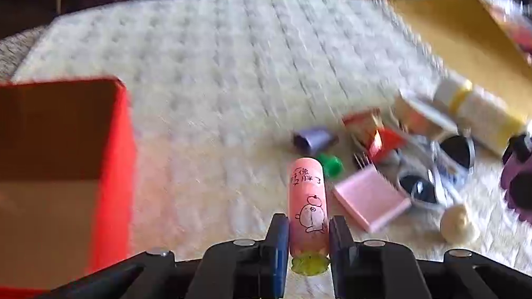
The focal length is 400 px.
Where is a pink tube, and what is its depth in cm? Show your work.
Pixel: (307, 195)
Edge pixels: (289, 207), (326, 207)
Apparent span = 326 − 289 = 37 px
Real span ≈ 1.4 cm
Depth = focal length × real span ÷ apparent span = 400 × 1.4 ÷ 37 = 15.1 cm
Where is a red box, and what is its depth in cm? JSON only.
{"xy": [11, 183], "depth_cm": 24.3}
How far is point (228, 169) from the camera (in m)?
0.30
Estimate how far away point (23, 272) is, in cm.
19.4
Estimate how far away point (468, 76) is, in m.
0.49
